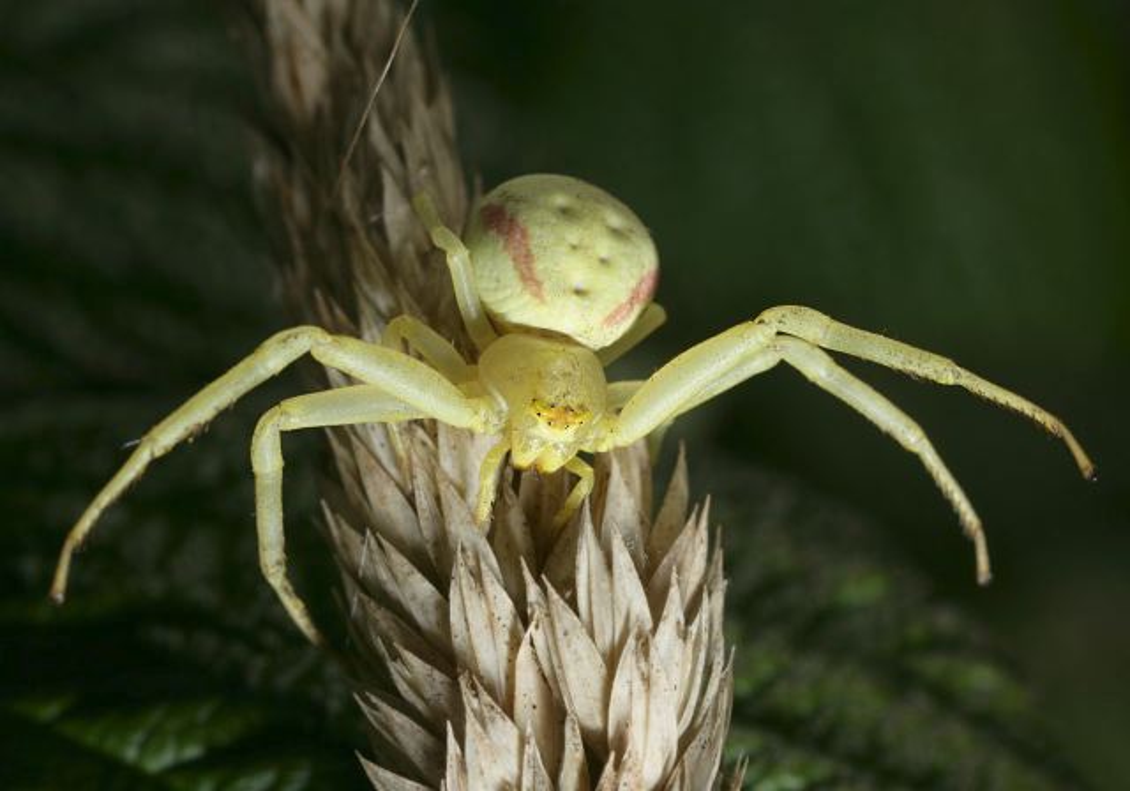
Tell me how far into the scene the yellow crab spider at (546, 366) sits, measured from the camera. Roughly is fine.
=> 2 in
